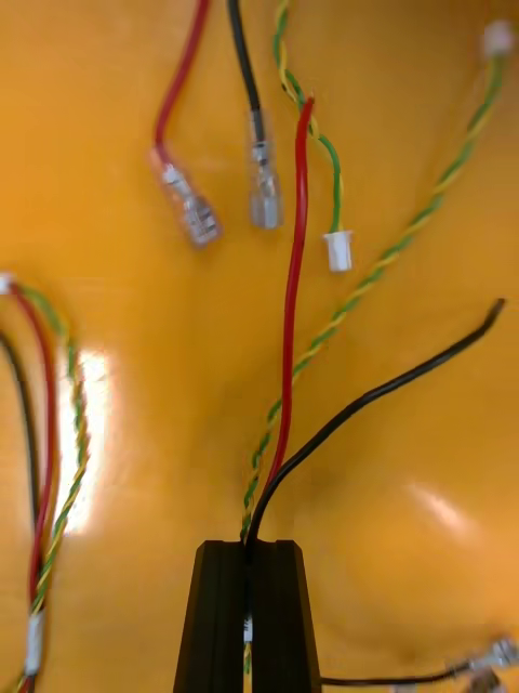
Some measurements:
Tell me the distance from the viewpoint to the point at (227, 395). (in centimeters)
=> About 10.4 centimeters.
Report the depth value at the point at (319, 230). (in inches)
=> About 3.6 inches.
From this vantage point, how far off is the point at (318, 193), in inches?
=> About 3.5 inches.
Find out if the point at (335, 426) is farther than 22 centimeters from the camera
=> Nope.
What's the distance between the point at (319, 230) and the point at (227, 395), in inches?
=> About 1.7 inches.
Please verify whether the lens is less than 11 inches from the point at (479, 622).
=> Yep.
